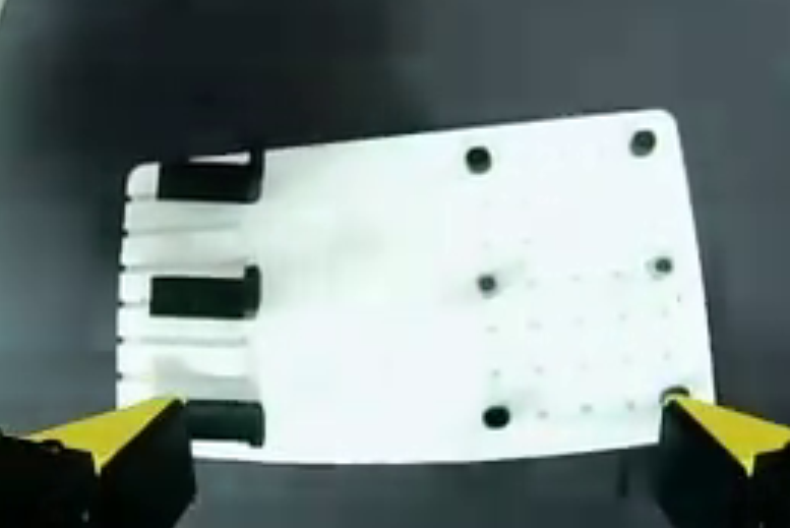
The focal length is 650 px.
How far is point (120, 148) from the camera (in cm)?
35.6
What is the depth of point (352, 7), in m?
0.362
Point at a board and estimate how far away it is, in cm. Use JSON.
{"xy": [425, 279], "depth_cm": 30.0}
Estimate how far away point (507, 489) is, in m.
0.270
